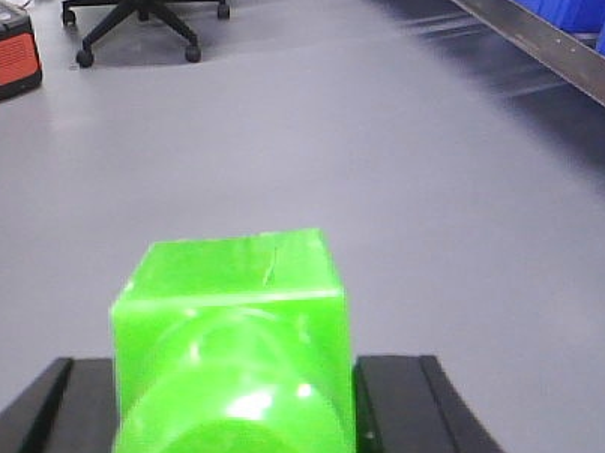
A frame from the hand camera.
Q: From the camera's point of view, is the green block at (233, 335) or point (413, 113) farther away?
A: Point (413, 113) is more distant.
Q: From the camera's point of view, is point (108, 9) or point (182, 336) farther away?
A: Point (108, 9) is more distant.
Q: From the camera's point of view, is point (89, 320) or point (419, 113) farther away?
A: Point (419, 113) is more distant.
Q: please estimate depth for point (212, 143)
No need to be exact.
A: Close to 7 ft.
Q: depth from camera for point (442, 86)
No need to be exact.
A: Approximately 8 ft.
